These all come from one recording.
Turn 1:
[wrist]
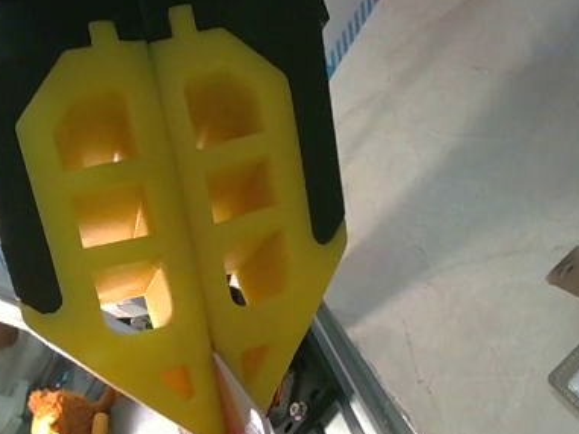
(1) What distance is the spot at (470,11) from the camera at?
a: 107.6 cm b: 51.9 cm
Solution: b
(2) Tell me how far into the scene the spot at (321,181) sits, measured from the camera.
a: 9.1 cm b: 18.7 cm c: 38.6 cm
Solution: a
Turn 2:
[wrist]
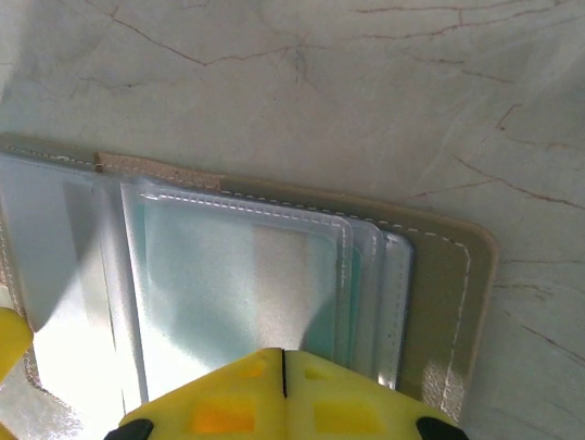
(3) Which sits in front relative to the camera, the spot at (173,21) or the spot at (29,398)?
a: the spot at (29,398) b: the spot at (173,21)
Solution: b
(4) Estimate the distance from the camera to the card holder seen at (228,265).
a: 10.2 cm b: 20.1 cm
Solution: a
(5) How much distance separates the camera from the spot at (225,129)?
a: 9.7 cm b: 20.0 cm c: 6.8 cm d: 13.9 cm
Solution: a
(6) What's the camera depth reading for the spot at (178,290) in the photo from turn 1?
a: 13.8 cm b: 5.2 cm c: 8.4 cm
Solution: c
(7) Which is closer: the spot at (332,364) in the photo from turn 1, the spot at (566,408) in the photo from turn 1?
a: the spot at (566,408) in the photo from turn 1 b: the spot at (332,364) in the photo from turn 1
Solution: a
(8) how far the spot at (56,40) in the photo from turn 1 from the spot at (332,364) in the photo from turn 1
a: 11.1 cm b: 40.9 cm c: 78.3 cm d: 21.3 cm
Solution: b
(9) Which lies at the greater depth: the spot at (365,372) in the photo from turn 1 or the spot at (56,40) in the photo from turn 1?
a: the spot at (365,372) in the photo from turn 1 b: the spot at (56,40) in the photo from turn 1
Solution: a
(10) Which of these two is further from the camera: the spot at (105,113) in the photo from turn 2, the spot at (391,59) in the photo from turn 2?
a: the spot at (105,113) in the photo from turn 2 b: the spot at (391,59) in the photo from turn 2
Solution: a
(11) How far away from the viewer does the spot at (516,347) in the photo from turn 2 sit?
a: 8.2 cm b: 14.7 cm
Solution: a
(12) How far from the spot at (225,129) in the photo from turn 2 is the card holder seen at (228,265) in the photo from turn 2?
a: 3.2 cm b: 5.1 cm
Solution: a
